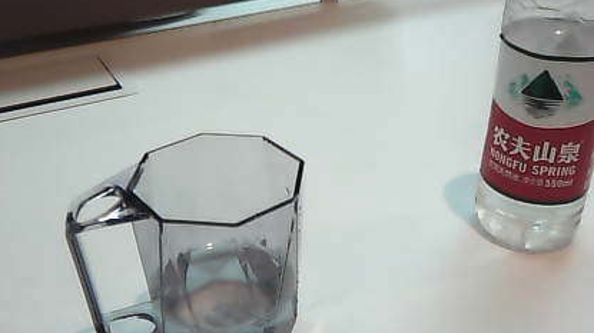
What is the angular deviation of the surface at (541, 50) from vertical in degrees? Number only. 13
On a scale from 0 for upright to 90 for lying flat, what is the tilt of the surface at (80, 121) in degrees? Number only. 90
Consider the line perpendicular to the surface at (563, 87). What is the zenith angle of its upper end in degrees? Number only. 89
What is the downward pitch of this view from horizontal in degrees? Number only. 31
